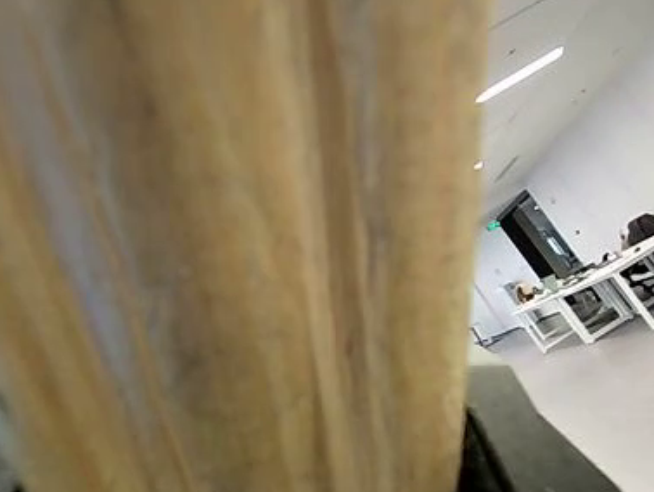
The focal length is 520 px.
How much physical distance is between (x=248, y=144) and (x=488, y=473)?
0.044 metres

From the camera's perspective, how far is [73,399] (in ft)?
0.157

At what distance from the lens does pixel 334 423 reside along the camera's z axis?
0.053 metres

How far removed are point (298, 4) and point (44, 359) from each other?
1.49 inches

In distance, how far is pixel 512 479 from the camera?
0.057 metres

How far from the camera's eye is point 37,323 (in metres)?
0.045

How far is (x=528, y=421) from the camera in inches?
2.57

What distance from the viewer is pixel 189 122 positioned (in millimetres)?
42

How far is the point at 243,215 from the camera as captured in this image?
45mm

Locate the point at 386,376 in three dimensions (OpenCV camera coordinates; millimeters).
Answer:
(6, 13, 53)

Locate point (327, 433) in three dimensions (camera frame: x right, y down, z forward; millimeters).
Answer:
(0, 19, 53)

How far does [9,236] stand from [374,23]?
0.113 feet

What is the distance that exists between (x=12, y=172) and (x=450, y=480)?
54 millimetres

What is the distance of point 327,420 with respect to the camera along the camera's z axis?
0.052 m

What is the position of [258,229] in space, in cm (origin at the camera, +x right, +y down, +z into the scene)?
(-0.6, -0.1, 4.6)

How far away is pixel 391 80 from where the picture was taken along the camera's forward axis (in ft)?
0.149
